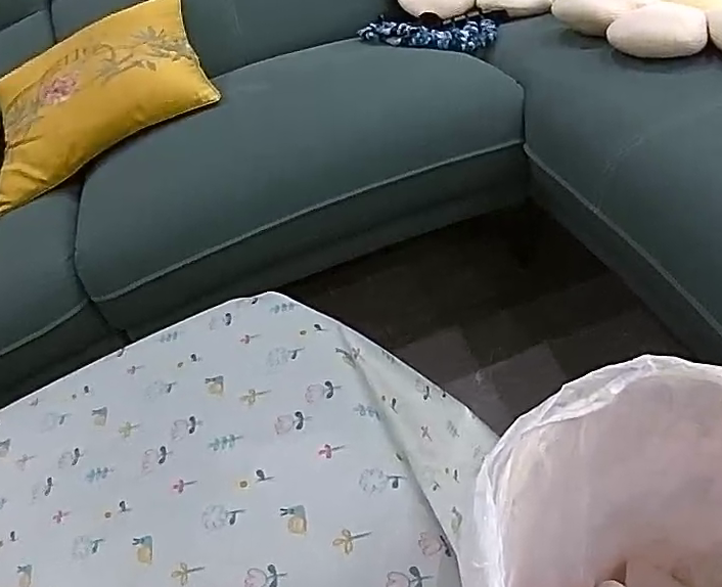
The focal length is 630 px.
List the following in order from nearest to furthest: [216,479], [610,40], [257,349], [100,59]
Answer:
1. [216,479]
2. [257,349]
3. [610,40]
4. [100,59]

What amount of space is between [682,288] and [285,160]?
0.536m

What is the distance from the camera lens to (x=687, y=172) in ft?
2.066

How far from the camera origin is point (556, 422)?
1.022ft

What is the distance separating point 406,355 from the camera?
1.046m

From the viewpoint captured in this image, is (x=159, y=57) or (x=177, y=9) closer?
(x=159, y=57)

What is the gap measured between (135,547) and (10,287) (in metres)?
0.622

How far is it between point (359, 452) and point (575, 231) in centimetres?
67.5

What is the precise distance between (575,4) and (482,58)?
7.43 inches

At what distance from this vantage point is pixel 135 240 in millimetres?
829

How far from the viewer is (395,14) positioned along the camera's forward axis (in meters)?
1.265

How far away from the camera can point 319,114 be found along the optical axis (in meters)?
0.902

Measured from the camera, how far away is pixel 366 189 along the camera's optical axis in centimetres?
89.0

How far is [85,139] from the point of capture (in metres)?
0.948

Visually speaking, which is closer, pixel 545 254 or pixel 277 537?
pixel 277 537

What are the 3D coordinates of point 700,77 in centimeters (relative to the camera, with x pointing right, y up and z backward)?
(45.2, 32.7, -75.5)

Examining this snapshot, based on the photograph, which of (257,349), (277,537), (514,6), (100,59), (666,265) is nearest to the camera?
(277,537)

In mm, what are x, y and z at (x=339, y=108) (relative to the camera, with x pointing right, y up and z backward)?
(-35, 274, -906)

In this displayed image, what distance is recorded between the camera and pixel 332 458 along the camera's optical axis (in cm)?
35.9

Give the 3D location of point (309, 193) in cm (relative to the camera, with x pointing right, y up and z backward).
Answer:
(-7.2, 14.0, -86.8)

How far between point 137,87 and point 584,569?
3.080ft

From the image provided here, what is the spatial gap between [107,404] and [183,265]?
420 mm

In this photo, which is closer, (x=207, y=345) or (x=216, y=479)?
(x=216, y=479)
